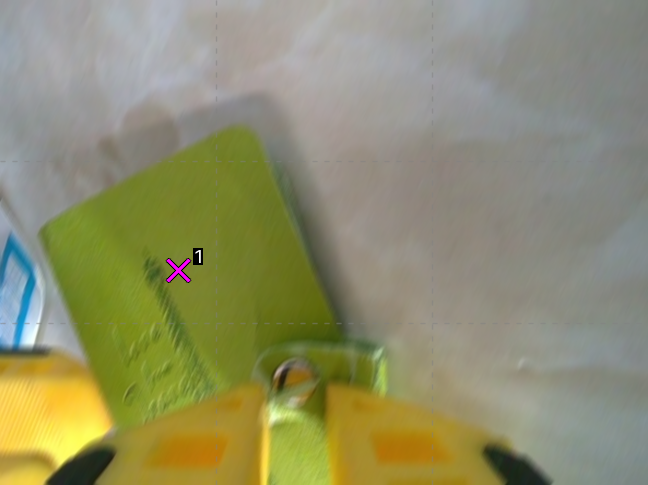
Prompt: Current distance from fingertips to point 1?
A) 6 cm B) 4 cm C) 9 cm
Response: B

